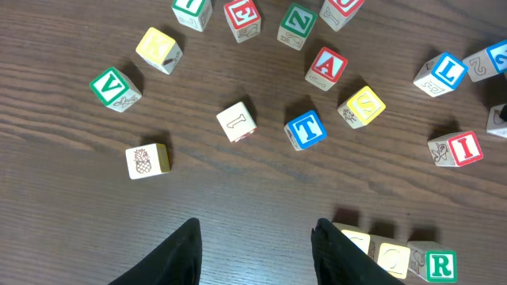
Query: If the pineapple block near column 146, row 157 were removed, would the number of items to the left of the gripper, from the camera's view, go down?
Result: yes
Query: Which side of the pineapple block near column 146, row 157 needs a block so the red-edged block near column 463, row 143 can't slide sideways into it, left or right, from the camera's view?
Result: right
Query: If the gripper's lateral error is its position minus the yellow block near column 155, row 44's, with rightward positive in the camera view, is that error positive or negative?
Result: positive
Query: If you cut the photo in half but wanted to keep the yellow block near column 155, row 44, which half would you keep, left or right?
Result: left
